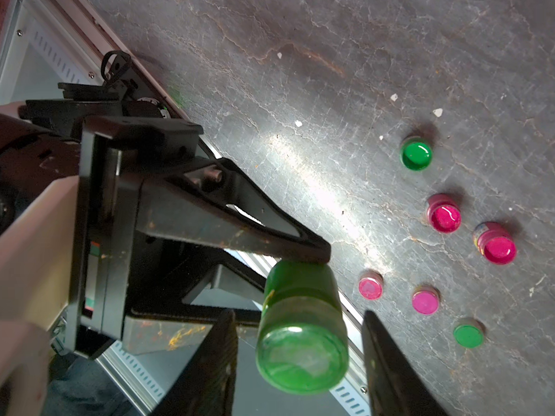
If you slide a card upward over the picture from the bottom, which of the green lid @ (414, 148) or the green paint jar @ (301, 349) disappears sooner?
Answer: the green paint jar
To put the green lid at the image centre by sliding the object itself, should it move left or right?
Answer: left
Hauling the green paint jar over to the green lid, which side of the green paint jar is the trailing side, left or right?
Answer: left
If a depth cutoff kept only the closer of the green paint jar and the green lid, would the green paint jar be cut out?
Answer: no
Which direction should the green paint jar be pushed, toward the camera or away from the camera, so it ends up the same distance from the lens as the green lid?
Answer: away from the camera
